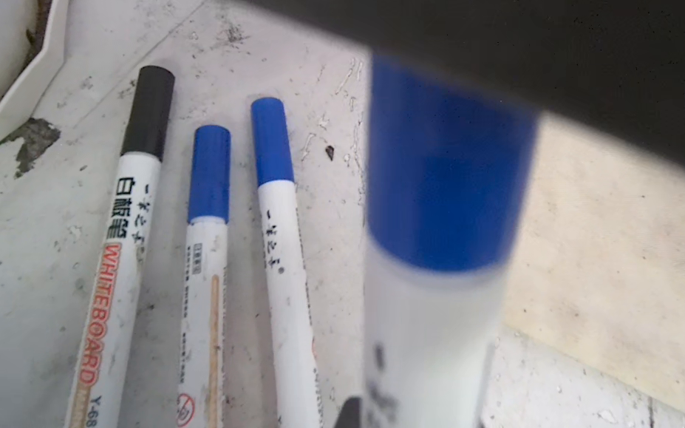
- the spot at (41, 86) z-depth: 20 centimetres.
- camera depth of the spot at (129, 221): 18 centimetres.
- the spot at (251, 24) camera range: 22 centimetres.
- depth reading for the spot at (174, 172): 20 centimetres.
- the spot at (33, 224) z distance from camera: 19 centimetres.
